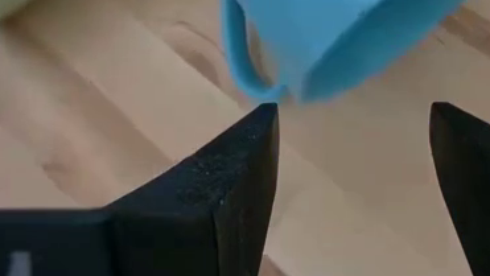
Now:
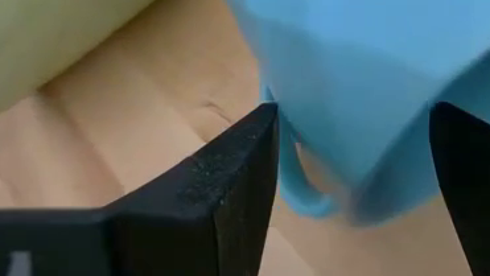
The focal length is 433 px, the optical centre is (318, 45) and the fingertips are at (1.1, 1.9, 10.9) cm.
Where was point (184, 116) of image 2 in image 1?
[156, 33]
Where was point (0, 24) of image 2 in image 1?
out of view
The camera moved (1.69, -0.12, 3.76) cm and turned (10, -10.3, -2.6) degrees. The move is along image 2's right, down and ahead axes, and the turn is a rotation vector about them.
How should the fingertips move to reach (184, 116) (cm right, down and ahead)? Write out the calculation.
In image 1: (156, 33)
Lens distortion: small
With the camera's turn undone = (156, 33) rotated by (-10, 10.3, 2.6) degrees = (238, 103)
Disparity in x = 238 - 184 = 54 px
Pixels from centre = 238 - 318 = -80 px
Depth = (focal length * move right - pixels from centre * move ahead) / disparity = (433 * 1.69 - (-80) * 3.76) / 54 = (731.77 - (-300.8)) / 54 = 1032.57 / 54 = 19.1 cm
Right of the camera = (x - centre x) * depth / focal length = (184 - 318) * 19.1 / 433 = -5.9 cm
Down from the camera = (y - centre y) * depth / focal length = (116 - 45) * 19.1 / 433 = 3.1 cm
Offset = (right, down, depth) - fingertips = (-5.9, 3.1, 19.1) - (1.1, 1.9, 10.9) = (-7.0, 1.2, 8.2) cm
Would the fingertips close on that exact spot? no
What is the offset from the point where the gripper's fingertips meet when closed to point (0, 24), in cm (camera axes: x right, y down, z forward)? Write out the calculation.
In image 1: out of view, so can't triangulate
Depth ~ 15.3 cm
Right of the camera ~ -11.4 cm
Down from the camera ~ -0.8 cm
Offset = (right, down, depth) - fingertips = (-11.4, -0.8, 15.3) - (1.1, 1.9, 10.9) = (-12.5, -2.7, 4.4) cm
Would the fingertips close on that exact spot? no
